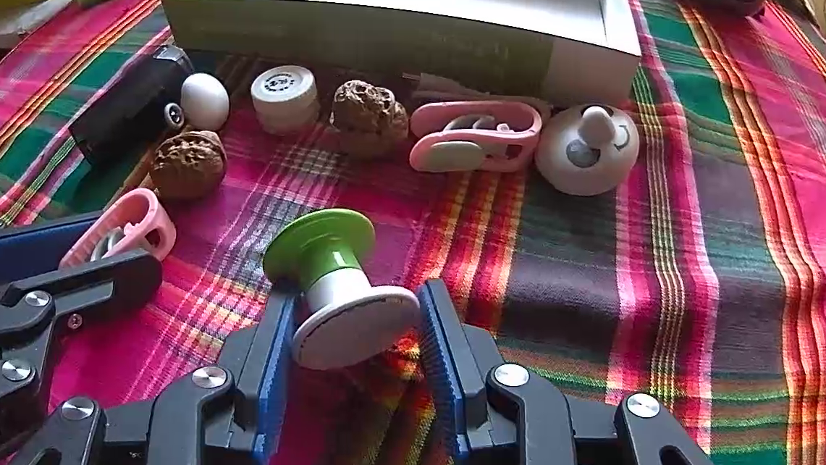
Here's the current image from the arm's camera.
If a gripper meant to grasp the leftmost of the pink clip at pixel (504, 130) or the green disc in the image slipped onto the other one, which did it end up grasping?
Answer: The pink clip
After rotating the image 180 degrees, is the green disc on the left or right of the pink clip?
Answer: Right
